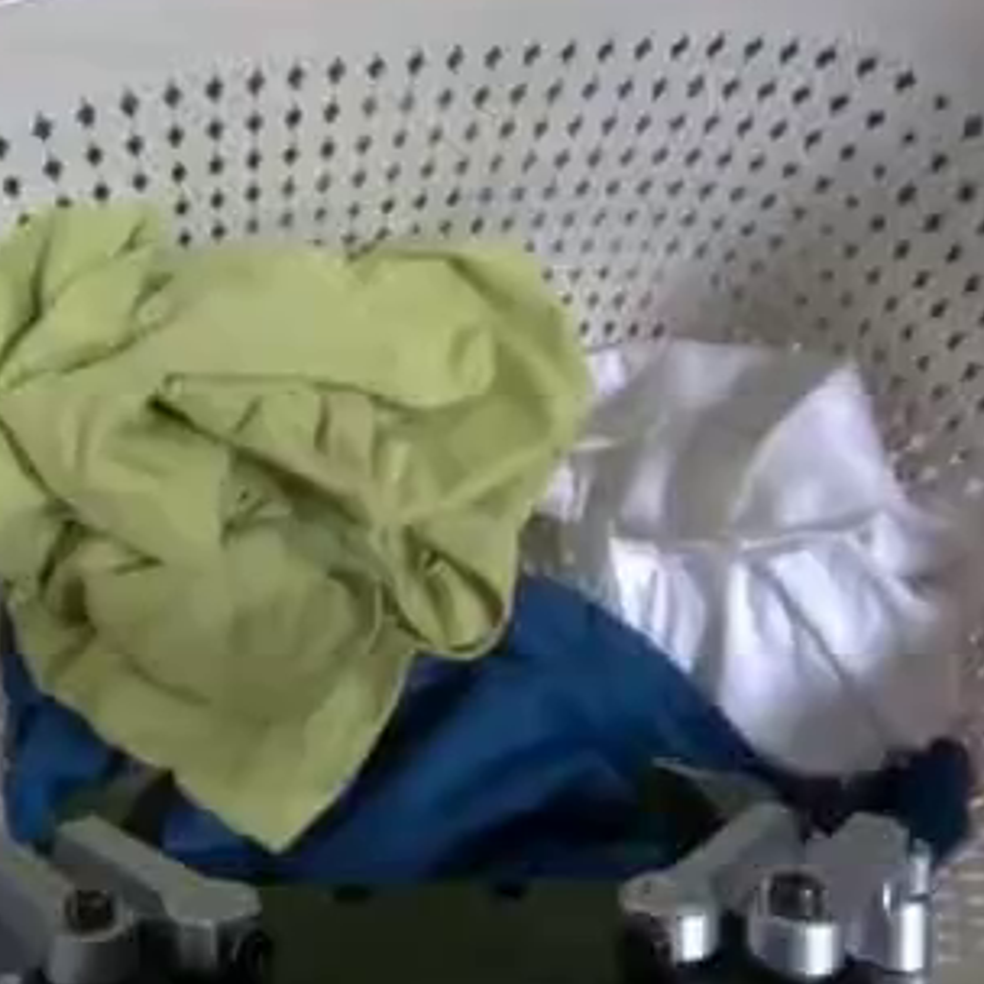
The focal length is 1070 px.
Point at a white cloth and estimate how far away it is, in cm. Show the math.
Pixel: (771, 545)
Edges: (612, 395), (957, 690)
Apparent size = sqrt((957 - 612)^2 + (690 - 395)^2) = 454 px
True size ≈ 15.7 cm
Distance from the camera = focal length * true size / apparent size = 1070 * 15.7 / 454 = 37.0 cm
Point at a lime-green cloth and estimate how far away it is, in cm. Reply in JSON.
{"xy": [257, 467], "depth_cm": 32.2}
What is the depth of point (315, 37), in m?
0.29
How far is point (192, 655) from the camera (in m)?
0.32
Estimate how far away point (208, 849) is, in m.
0.32
